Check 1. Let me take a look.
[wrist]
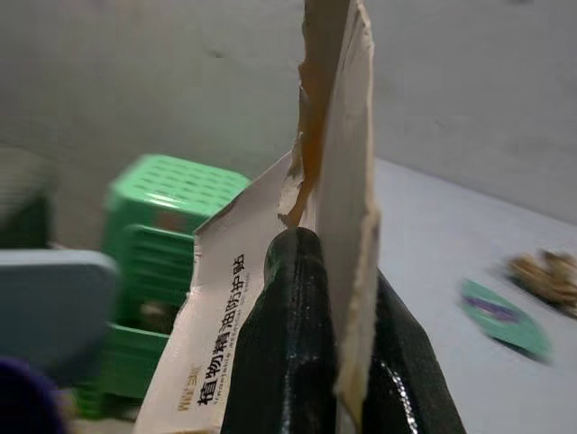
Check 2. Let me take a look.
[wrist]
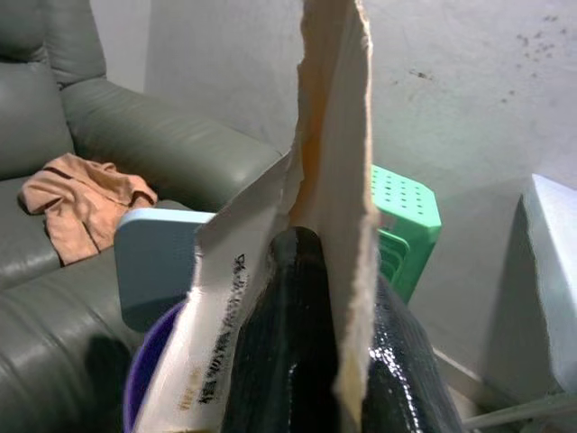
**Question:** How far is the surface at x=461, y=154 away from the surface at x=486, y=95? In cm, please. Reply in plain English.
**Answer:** Looks like 15.6 cm.

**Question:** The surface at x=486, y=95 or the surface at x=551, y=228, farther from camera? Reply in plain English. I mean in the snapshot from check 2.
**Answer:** It would be the surface at x=486, y=95.

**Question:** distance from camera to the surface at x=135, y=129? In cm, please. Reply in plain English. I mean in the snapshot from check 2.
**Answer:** Estimated at 85.9 cm.

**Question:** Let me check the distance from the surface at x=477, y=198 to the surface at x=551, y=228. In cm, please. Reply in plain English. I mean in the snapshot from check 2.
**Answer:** Best guess: 46.3 cm.

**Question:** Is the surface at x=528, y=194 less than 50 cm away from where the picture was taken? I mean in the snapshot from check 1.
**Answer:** No

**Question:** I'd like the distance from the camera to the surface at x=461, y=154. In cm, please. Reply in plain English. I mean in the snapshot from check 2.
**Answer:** 98.7 cm.

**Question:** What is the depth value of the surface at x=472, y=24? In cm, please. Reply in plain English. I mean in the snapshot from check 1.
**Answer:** Roughly 83.8 cm from the viewpoint.

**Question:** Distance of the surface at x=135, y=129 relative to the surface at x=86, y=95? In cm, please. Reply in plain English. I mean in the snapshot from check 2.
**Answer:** It's about 17.6 cm.

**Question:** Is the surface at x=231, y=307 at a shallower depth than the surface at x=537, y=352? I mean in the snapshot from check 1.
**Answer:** Yes

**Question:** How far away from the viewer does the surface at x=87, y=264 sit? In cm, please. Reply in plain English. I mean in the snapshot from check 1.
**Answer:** It's roughly 42.5 cm from the lens.

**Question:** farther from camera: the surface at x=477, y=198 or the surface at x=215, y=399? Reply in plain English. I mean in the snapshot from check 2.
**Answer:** The farther one is the surface at x=477, y=198.

